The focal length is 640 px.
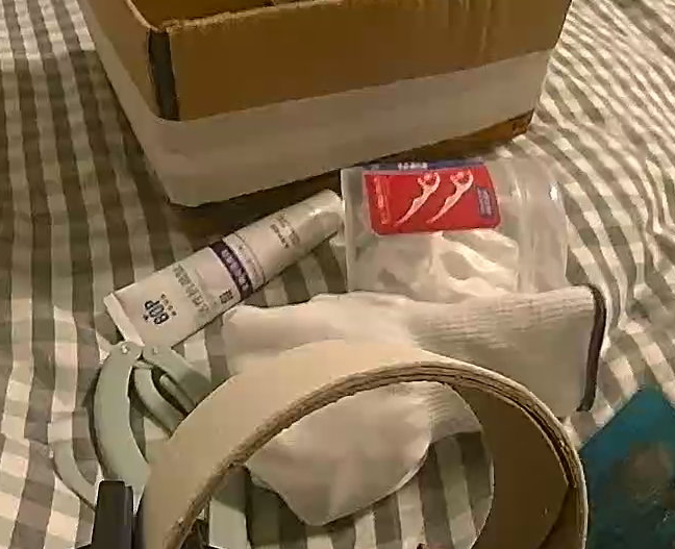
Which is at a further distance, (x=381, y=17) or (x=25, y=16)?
(x=25, y=16)

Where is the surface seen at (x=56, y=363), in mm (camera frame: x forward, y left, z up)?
(231, 109, -34)

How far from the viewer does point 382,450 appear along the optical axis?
19.4cm

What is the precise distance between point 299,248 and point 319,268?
0.48 inches

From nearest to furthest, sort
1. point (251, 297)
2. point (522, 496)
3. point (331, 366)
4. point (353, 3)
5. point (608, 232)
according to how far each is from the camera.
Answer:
point (331, 366), point (522, 496), point (353, 3), point (251, 297), point (608, 232)

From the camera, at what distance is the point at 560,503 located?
0.113m

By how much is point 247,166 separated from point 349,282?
6.8cm

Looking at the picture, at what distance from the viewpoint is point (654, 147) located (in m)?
0.359

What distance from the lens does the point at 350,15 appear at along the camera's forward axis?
23.1 cm

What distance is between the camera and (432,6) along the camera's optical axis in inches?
9.69

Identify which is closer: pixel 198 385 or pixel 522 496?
pixel 522 496

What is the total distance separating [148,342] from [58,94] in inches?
7.31

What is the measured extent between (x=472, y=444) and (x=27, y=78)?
0.322 meters

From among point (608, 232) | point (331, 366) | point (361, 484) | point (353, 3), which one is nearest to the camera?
point (331, 366)

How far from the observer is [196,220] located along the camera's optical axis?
0.954ft

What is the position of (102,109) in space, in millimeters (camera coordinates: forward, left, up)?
(338, 128, 96)

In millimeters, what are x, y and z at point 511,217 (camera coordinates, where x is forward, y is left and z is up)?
(234, -66, 22)

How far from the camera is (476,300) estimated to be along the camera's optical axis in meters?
0.209

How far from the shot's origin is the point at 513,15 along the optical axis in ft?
0.894

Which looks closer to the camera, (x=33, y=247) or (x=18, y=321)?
(x=18, y=321)

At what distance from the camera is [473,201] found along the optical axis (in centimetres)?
23.6

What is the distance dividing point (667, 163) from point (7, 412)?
1.230ft

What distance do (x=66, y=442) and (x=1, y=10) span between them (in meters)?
0.367
